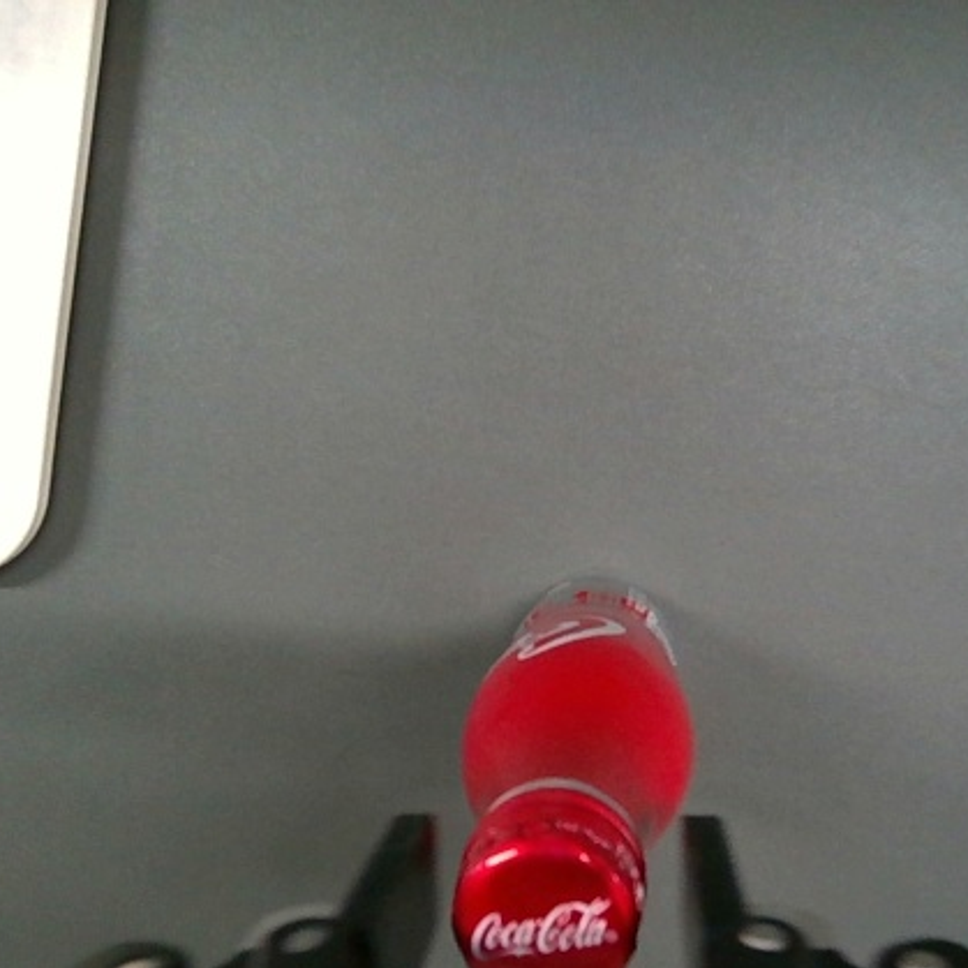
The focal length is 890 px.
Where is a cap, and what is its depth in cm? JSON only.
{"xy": [548, 899], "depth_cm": 12.0}
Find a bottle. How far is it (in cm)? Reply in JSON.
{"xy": [578, 733], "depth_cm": 16.2}
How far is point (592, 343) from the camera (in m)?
0.290
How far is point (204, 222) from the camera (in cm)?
28.8
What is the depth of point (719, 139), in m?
0.284
